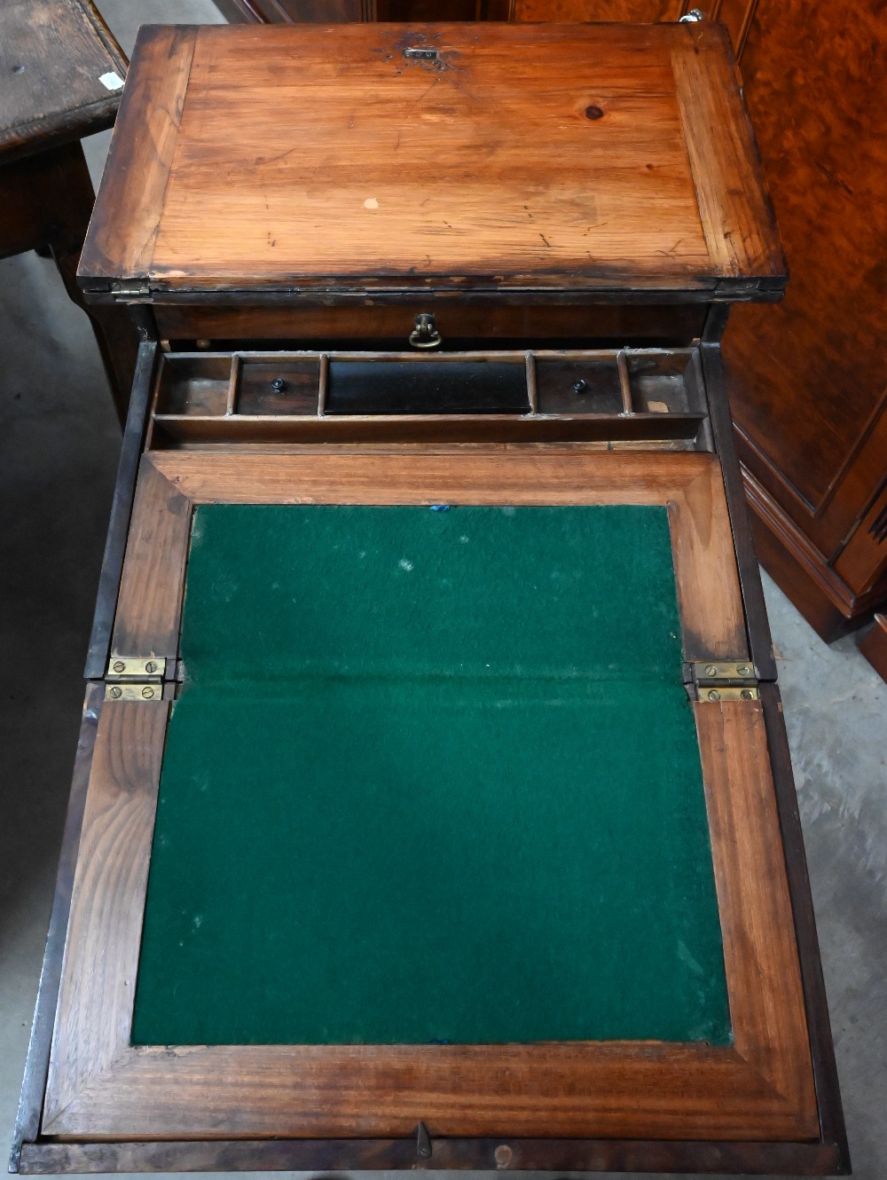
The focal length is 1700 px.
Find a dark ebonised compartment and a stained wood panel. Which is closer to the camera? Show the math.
Dark ebonised compartment: at (426, 389), depth ≈ 140.6 cm
Stained wood panel: at (438, 1073), depth ≈ 115.4 cm
Comparison: 115.4 < 140.6
Closer: stained wood panel
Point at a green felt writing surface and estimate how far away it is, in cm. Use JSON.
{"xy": [429, 783], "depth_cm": 122.3}
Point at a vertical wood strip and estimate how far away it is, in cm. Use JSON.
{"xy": [140, 154], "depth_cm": 134.5}
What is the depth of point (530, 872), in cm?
120.0
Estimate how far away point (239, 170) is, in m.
1.334
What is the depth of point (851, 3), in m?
1.450
